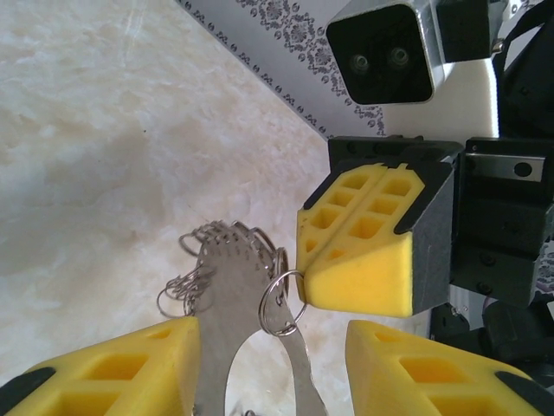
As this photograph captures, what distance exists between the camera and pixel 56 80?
35.6 centimetres

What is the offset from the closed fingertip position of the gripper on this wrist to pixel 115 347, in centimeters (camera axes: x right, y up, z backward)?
(-3.5, 0.5, 2.0)

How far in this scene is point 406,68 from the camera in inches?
5.31

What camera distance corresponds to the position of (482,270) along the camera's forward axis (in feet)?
0.493

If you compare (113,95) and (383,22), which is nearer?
(383,22)

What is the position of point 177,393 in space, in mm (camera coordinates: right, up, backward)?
(-21, -40, -75)

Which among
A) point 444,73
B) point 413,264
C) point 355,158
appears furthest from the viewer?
point 355,158

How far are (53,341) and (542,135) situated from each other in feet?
1.080

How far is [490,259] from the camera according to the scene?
14.8 cm

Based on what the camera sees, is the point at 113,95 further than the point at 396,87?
Yes

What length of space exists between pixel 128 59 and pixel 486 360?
1.592 ft

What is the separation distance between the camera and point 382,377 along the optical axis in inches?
2.62

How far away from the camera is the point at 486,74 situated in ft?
0.446

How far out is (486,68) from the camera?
135mm

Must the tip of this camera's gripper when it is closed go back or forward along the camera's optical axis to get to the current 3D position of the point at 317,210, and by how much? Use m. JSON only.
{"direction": "forward", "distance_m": 0.048}

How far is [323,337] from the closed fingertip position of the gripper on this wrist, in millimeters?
297

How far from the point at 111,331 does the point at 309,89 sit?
55.1cm

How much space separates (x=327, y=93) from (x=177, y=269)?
472 mm

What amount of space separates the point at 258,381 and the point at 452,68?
0.279m

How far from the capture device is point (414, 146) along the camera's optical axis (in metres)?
0.151

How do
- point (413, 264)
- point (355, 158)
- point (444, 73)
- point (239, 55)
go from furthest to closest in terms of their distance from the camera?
1. point (239, 55)
2. point (355, 158)
3. point (444, 73)
4. point (413, 264)

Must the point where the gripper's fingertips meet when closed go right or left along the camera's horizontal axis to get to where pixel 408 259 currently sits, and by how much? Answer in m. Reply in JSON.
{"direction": "right", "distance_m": 0.045}

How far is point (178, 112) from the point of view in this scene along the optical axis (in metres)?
0.433

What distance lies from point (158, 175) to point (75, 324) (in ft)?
0.552

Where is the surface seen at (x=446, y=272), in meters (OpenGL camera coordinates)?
(0.070, -0.025, -0.136)

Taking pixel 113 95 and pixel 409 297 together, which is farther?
pixel 113 95

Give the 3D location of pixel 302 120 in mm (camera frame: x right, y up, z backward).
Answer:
(55, 157, -594)
